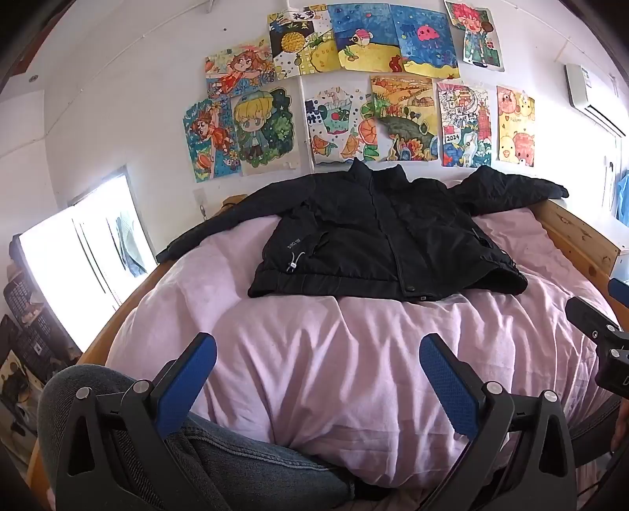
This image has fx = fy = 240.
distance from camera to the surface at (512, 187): 21.4 inches
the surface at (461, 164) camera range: 33.6 inches
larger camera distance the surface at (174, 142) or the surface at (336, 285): the surface at (174, 142)
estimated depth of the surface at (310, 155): 33.2 inches
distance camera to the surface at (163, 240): 38.9 inches
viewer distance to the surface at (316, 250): 16.3 inches
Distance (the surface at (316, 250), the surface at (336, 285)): 4.0 inches
